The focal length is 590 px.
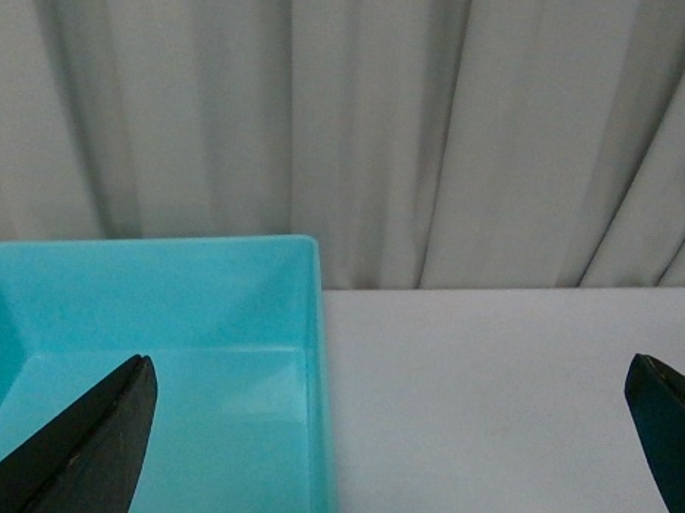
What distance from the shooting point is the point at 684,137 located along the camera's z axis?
0.46 m

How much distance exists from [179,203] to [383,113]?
0.18 m

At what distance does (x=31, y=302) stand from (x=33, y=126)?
0.13m

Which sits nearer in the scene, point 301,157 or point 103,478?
point 103,478

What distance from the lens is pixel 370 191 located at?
474 millimetres

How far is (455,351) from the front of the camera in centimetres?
48.5

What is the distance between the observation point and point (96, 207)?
46.8 cm

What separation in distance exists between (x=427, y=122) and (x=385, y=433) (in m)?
0.23

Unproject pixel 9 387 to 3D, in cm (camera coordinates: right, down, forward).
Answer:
(-24.8, 9.8, 43.1)

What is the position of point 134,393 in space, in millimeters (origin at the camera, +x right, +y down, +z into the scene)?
(-32, 21, 90)

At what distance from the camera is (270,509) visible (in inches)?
14.05

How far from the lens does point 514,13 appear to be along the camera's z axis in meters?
0.39

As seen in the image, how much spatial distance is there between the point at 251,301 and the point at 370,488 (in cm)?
16.0

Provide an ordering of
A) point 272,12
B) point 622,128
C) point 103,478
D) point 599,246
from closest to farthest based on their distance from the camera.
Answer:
point 103,478 < point 272,12 < point 622,128 < point 599,246

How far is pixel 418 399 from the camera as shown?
0.44 metres

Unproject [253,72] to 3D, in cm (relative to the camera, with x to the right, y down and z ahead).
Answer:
(-6.4, -13.2, 41.5)

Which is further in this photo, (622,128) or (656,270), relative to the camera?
(656,270)

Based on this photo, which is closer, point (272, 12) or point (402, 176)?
point (272, 12)

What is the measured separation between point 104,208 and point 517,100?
1.109ft

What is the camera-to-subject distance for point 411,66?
0.41m

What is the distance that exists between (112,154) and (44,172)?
5.2 centimetres

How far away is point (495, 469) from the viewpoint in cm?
39.3

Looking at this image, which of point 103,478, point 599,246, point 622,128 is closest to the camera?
point 103,478
